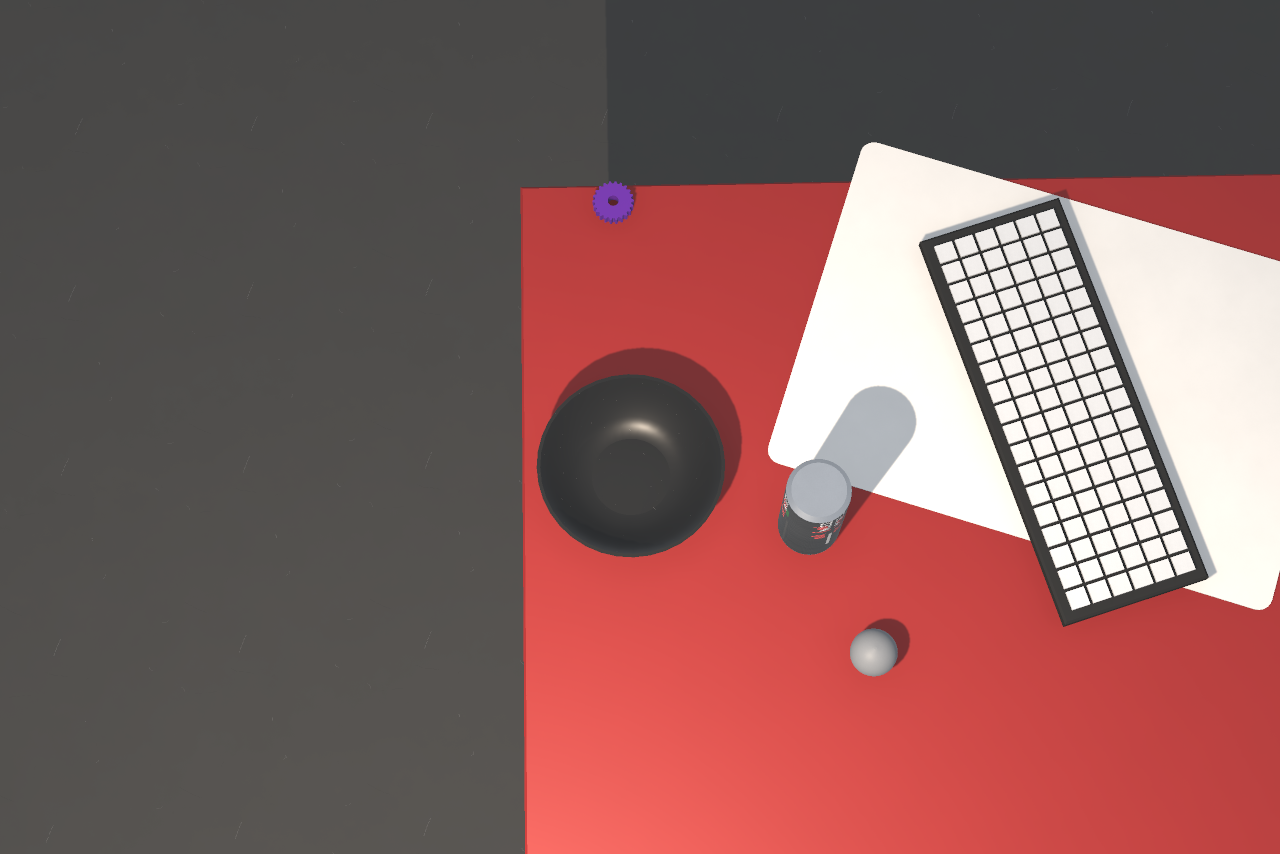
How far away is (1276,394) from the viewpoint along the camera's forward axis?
2.15 m

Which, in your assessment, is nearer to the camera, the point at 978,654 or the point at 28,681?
the point at 978,654

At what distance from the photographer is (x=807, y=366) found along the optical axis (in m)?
2.16

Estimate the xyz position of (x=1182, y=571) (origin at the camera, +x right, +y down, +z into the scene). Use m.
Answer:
(0.458, 0.122, 2.098)

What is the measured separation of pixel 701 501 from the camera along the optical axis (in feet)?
6.91

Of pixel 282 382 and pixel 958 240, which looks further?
pixel 282 382

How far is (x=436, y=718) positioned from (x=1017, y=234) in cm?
89.5

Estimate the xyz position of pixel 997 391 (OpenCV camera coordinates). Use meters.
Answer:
(0.307, -0.031, 2.138)

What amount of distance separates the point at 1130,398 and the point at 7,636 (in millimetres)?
1276

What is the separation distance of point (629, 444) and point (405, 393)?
0.69 meters

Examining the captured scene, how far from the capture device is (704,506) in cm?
209.6

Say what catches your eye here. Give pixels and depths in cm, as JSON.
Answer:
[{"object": "keyboard", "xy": [1062, 412], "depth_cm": 213.3}, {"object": "gear", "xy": [610, 195], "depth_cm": 219.1}]

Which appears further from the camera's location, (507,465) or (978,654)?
(507,465)

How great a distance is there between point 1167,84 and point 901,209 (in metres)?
0.80

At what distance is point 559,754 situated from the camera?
81.80 inches

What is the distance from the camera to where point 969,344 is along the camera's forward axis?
2.15m

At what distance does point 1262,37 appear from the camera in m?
2.89

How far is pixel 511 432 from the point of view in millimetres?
2769
